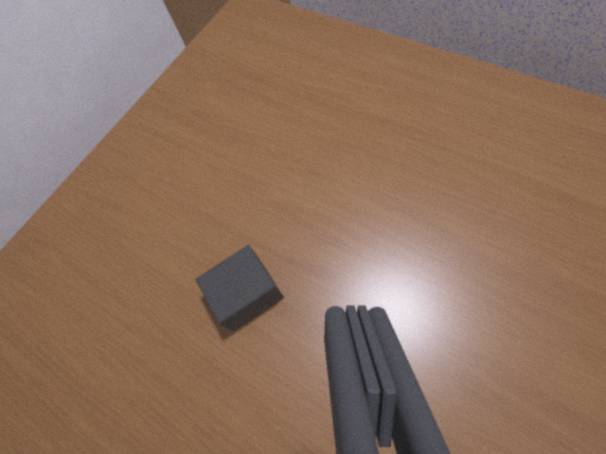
<question>What's the camera depth reading for the block at pixel (239,288) (mm)?</question>
<answer>320 mm.</answer>
<question>How far does the camera sit from the surface at (11,130) (mm)?</question>
<answer>585 mm.</answer>
<question>Please determine whether the surface at (299,19) is closer to the camera than the surface at (389,104). Reply YES or NO.</question>
<answer>NO.</answer>
<question>Looking at this photo, what's the depth of the surface at (586,351) (mm)?</question>
<answer>306 mm.</answer>
<question>Does the surface at (74,59) or the surface at (584,161) sit farther from the camera?</question>
<answer>The surface at (74,59).</answer>
